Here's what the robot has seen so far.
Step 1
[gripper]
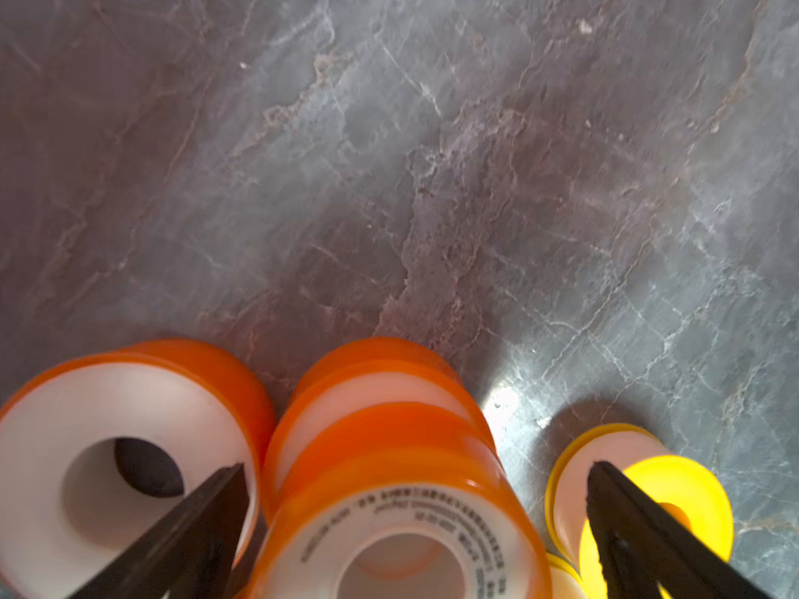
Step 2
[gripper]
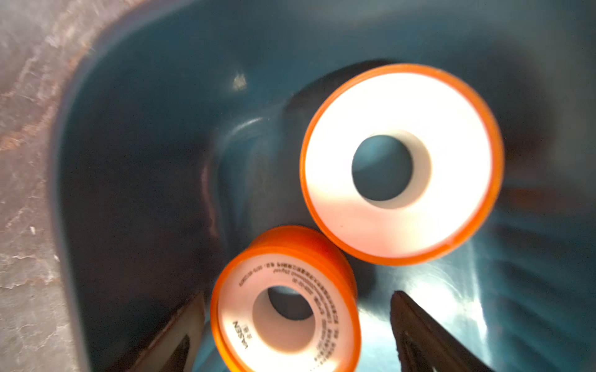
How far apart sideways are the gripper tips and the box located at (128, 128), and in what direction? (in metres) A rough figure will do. left by 0.06m
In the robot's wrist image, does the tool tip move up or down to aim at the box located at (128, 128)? up
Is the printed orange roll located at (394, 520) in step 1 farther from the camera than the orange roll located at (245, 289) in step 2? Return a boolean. false
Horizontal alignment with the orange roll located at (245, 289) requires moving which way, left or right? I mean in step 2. left
